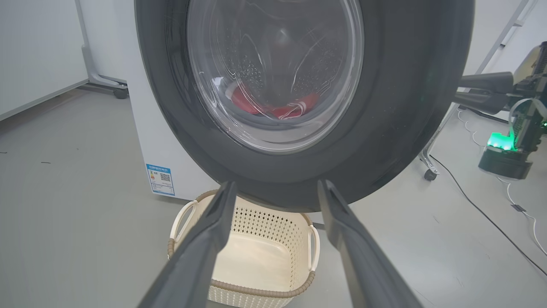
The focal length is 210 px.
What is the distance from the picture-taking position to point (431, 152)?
135.0 cm

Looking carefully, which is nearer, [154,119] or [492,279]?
[154,119]

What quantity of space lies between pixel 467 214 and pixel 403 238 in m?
0.462

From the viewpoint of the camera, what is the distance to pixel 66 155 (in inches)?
27.32

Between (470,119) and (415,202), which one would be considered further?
(470,119)

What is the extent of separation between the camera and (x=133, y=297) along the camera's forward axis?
0.419m

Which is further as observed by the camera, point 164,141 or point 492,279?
point 492,279

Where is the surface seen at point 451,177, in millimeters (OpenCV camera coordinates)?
(1003, 77, 1154)

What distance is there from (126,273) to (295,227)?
15.92 inches

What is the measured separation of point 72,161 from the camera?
2.218ft

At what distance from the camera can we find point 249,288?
351 millimetres

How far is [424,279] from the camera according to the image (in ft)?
1.965

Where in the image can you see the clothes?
(289,111)

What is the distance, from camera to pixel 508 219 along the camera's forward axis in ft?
3.092

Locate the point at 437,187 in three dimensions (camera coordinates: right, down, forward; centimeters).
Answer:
(82.4, 12.1, 103.5)

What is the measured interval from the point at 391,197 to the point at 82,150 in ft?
4.004

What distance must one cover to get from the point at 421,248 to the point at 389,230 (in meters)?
0.112

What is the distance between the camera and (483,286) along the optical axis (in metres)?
0.621
